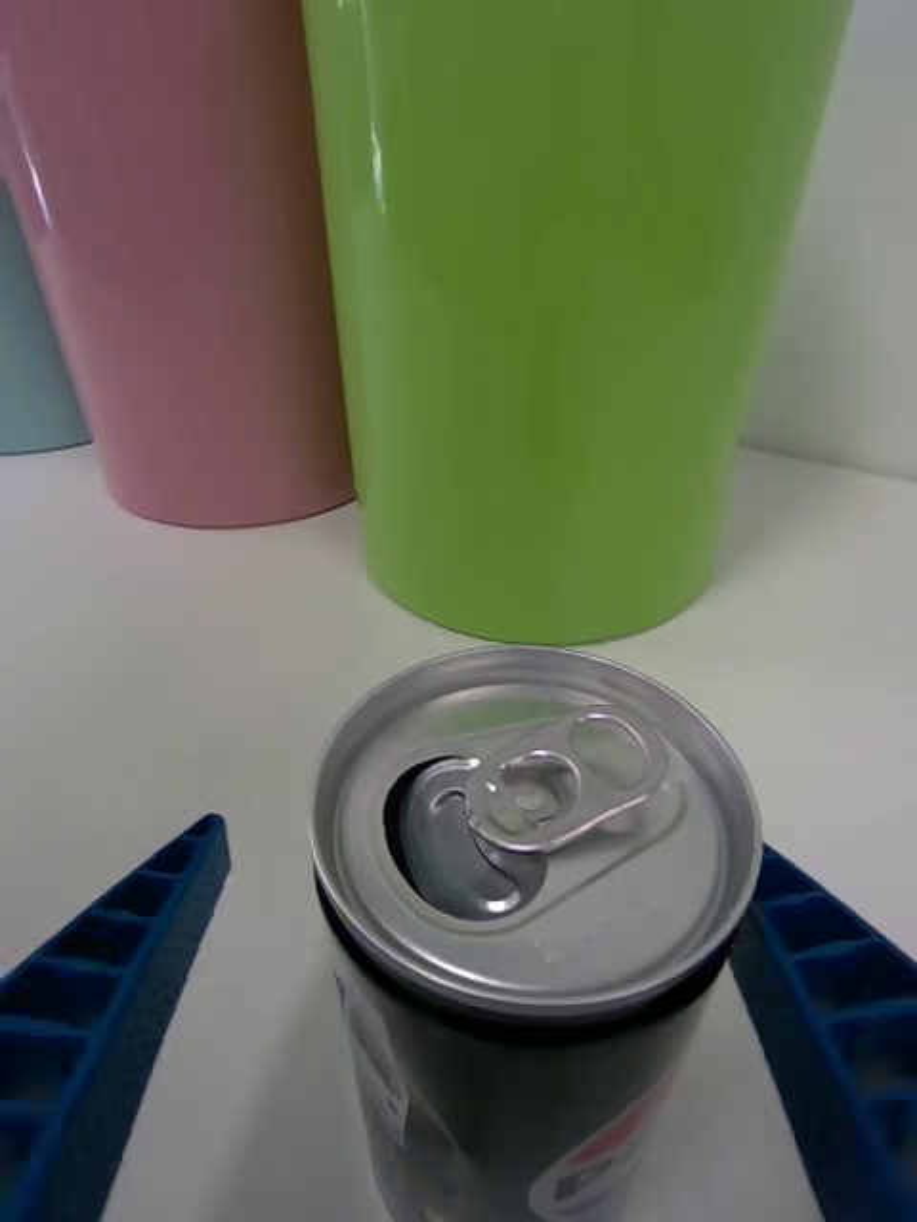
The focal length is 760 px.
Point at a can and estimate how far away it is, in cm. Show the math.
Pixel: (526, 913)
Opposite edges: (335, 934), (734, 934)
Size in pixels = 734 - 335 = 399 px
True size ≈ 4.2 cm
Depth = focal length * true size / size in pixels = 760 * 4.2 / 399 = 8.0 cm
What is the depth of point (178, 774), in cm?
22.7
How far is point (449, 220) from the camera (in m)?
0.20
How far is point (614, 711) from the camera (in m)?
0.10
